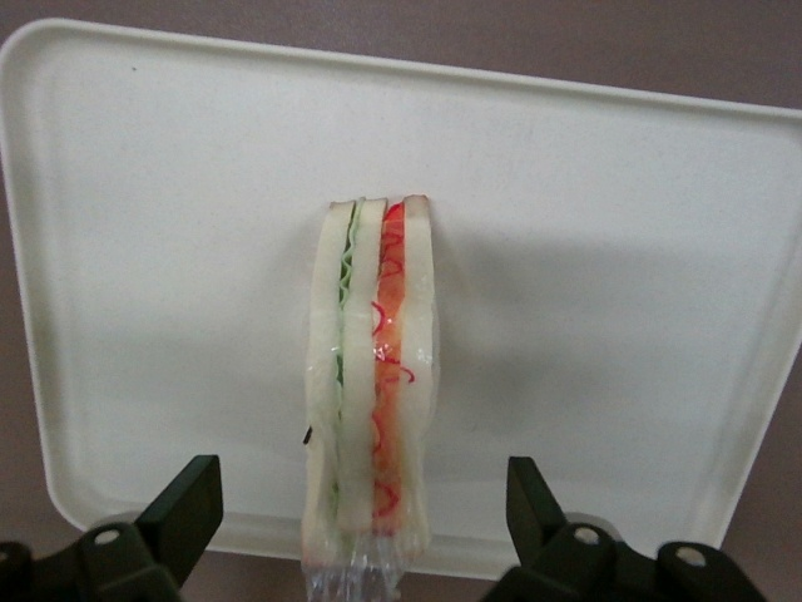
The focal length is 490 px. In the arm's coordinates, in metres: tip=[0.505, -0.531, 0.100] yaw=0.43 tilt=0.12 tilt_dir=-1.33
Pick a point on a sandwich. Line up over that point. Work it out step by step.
Sandwich: at (374, 375)
Going straight down, the gripper lands at: (370, 450)
Gap right in the picture ≈ 0.003 m
Gap up in the picture ≈ 0.027 m
Picture right, in the arm's axes = (cos(yaw), sin(yaw)) = (cos(0.43), sin(0.43)) = (0.909, 0.417)
Picture up, in the arm's axes = (-sin(yaw), cos(yaw)) = (-0.417, 0.909)
Move = gap right × picture right + gap up × picture up = 0.003 × (0.909, 0.417) + 0.027 × (-0.417, 0.909) = (-0.009, 0.026) m
Target = tip + move = (0.505, -0.531) + (-0.009, 0.026) = (0.496, -0.505) m
Distance to move = √((-0.009)² + 0.026²) = 0.028 m
Lined up already (within 0.02 m)? 0.028 ≥ 0.02, so no
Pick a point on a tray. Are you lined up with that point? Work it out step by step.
Tray: at (151, 251)
Going straight down, the gripper lands at: (370, 450)
Gap right in the picture ≈ -0.113 m
Gap up in the picture ≈ 0.056 m
Picture right, in the arm's axes = (cos(yaw), sin(yaw)) = (cos(0.43), sin(0.43)) = (0.909, 0.417)
Picture up, in the arm's axes = (-sin(yaw), cos(yaw)) = (-0.417, 0.909)
Move = gap right × picture right + gap up × picture up = -0.113 × (0.909, 0.417) + 0.056 × (-0.417, 0.909) = (-0.126, 0.004) m
Target = tip + move = (0.505, -0.531) + (-0.126, 0.004) = (0.379, -0.527) m
Distance to move = √((-0.126)² + 0.004²) = 0.126 m
Lined up (within 0.02 m)? 0.126 ≥ 0.02, so no
